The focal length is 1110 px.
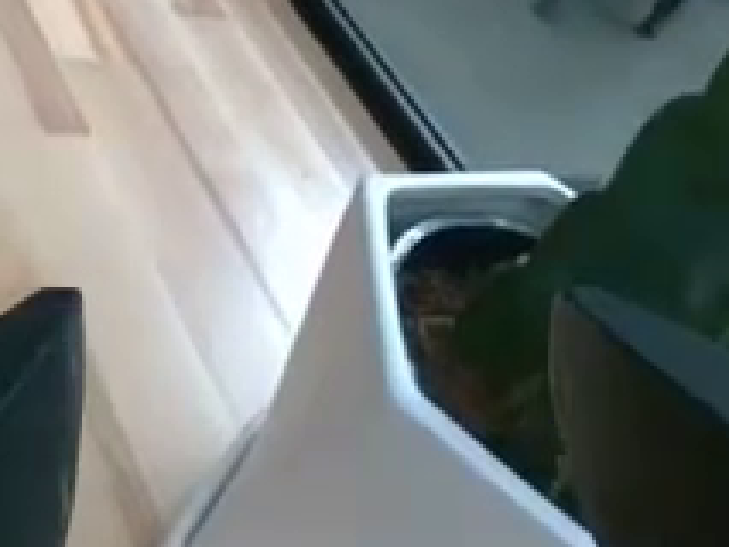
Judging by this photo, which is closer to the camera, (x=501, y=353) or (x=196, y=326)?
(x=501, y=353)

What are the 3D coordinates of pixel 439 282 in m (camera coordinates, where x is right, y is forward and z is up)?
(0.018, 0.288, -0.002)

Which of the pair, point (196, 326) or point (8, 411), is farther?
point (196, 326)

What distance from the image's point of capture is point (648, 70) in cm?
354.0

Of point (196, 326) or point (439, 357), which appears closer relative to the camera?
point (439, 357)

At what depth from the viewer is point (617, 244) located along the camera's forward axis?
0.247 metres

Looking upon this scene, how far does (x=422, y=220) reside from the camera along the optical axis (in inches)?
11.43

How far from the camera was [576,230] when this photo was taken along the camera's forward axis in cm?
25.7

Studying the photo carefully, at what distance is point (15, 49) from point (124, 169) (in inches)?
3.08

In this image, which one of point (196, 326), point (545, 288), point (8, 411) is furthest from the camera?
point (196, 326)

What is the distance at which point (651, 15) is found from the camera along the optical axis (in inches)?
148.38

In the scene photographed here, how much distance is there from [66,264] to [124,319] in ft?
0.098

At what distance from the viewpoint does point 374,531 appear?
0.830 ft

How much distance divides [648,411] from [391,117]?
50.9cm

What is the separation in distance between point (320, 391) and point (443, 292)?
0.142 feet

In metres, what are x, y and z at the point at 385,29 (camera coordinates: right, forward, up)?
(0.047, 2.770, 0.615)

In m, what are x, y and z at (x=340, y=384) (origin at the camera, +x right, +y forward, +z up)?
(-0.006, 0.254, -0.024)

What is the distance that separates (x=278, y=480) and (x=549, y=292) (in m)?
0.079

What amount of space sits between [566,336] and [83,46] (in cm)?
43.1

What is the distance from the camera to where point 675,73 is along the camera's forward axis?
3.655m

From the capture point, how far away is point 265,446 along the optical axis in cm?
29.1

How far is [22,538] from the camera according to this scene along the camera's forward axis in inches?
3.23

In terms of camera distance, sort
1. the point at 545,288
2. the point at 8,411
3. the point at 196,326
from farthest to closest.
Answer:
the point at 196,326
the point at 545,288
the point at 8,411
